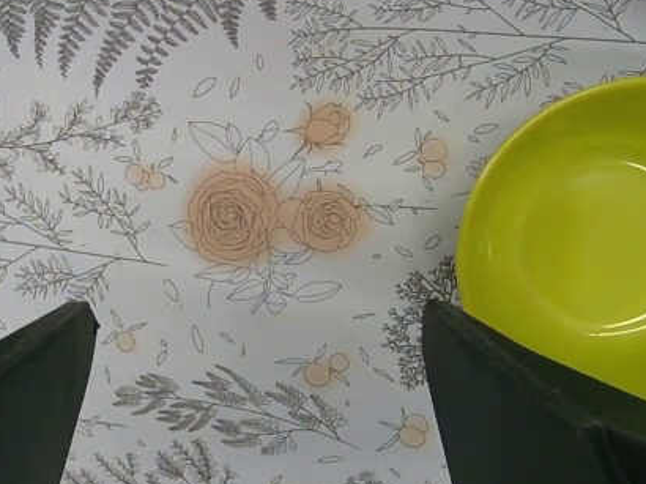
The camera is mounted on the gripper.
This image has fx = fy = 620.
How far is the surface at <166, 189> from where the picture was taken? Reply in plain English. Around 26.9 cm.
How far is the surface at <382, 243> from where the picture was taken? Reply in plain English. Looks like 26.1 cm.
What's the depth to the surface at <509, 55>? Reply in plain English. Roughly 24.9 cm from the viewpoint.
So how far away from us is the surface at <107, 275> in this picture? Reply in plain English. 27.5 cm.
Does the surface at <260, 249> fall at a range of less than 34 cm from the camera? yes
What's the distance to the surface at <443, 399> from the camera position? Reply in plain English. The surface at <443, 399> sits about 13.5 cm away.
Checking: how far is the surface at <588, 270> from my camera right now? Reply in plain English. The camera is 24.5 cm from the surface at <588, 270>.
